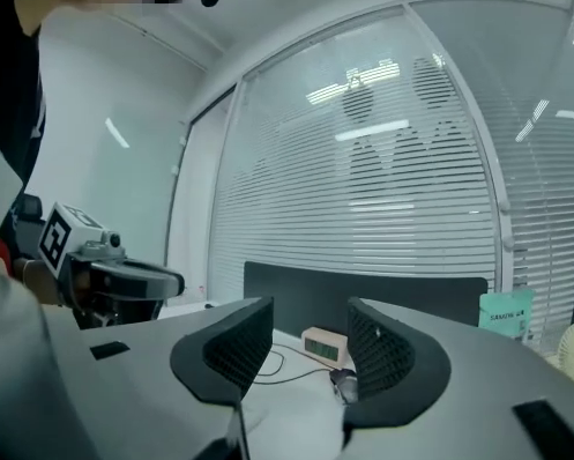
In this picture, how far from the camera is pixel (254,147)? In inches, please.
About 35.9 in.
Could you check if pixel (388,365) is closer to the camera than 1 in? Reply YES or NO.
NO.
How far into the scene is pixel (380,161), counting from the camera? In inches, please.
About 20.1 in.
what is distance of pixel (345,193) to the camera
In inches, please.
About 22.7 in.
